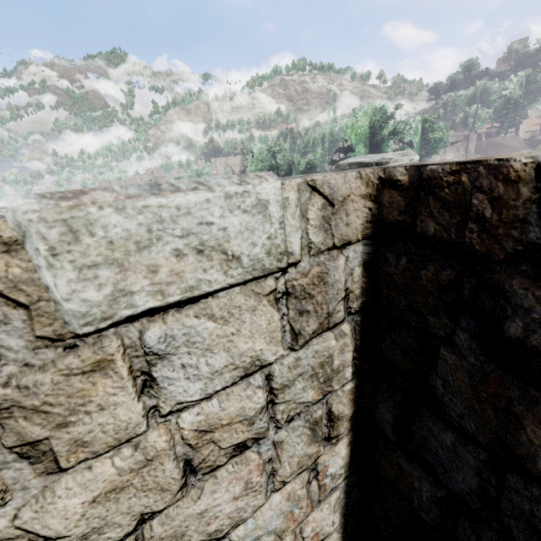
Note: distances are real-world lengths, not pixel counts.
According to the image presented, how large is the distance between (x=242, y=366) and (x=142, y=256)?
0.62 meters

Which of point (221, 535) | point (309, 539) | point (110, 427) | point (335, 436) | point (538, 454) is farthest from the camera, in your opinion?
point (309, 539)

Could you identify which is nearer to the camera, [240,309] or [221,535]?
[240,309]

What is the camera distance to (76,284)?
0.72m

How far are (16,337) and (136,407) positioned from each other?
423mm

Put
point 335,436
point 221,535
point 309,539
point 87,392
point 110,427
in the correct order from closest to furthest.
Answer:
point 87,392
point 110,427
point 221,535
point 335,436
point 309,539

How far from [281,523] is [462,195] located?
6.38 ft

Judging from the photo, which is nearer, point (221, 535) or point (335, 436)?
point (221, 535)

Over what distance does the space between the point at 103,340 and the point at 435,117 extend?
4829 centimetres

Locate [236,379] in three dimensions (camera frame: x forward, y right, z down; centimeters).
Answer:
(114, -14, 46)

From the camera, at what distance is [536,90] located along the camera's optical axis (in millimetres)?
64938

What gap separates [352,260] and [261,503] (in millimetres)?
1358

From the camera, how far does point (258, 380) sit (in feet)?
3.95

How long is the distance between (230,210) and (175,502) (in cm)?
121

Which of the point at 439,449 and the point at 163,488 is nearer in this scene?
the point at 163,488

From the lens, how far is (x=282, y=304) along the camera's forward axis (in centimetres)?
117

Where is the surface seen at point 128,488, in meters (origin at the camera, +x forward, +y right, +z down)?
(0.99, -0.52, 0.79)

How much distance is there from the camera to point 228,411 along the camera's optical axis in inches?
45.5

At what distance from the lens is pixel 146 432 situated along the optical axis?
3.19 feet

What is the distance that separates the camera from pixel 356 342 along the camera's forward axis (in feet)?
5.06

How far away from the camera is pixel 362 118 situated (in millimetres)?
32219

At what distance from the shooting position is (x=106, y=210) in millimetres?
715

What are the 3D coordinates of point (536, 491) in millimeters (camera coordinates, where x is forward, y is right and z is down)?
(1050, 1032, 858)
